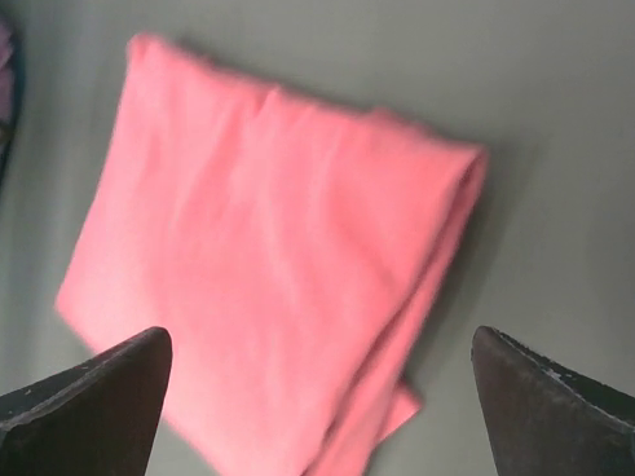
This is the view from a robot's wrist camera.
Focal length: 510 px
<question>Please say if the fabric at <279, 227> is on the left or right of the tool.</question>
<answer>Left</answer>
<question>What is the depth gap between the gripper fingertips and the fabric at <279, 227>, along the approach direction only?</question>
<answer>10.4 centimetres</answer>
